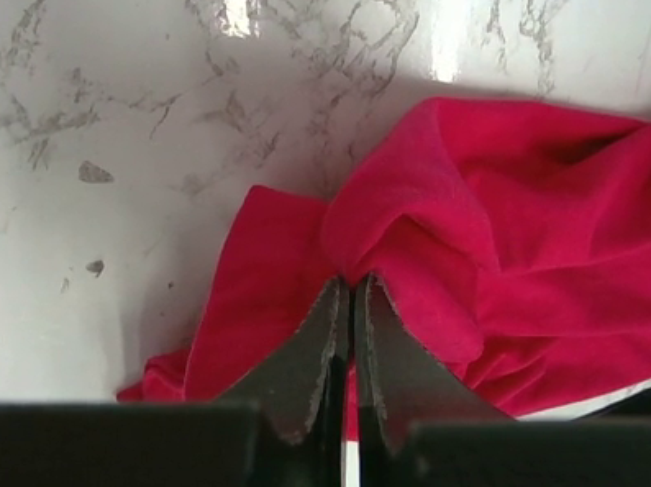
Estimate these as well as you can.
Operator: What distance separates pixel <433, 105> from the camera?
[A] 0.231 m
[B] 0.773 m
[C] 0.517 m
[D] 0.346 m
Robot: A
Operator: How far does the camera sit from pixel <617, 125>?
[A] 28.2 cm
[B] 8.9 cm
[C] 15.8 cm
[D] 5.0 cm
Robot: A
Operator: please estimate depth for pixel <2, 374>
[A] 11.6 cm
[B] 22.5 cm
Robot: B
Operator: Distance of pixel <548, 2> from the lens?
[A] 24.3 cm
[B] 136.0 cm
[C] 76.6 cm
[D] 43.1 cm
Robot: A
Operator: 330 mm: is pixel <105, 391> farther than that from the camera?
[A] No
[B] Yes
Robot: A
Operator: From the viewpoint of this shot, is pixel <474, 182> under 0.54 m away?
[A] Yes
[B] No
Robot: A
